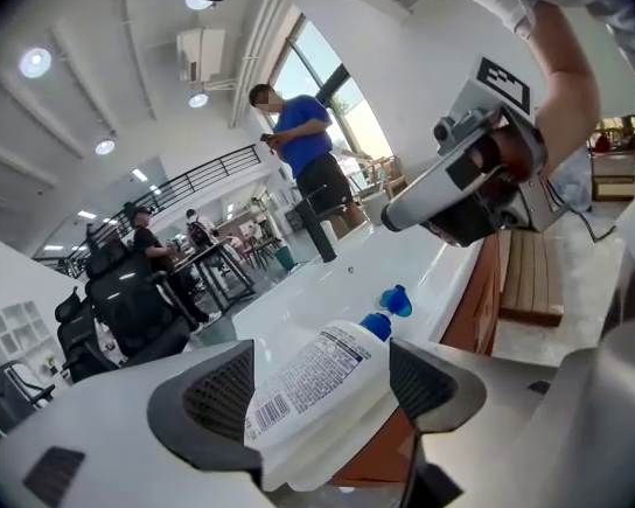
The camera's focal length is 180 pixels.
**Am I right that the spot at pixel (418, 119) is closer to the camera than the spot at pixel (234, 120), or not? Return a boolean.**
True

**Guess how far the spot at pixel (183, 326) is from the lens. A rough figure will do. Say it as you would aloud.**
Seventy-six centimetres

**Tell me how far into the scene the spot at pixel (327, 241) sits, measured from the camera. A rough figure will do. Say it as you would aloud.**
Forty-eight centimetres

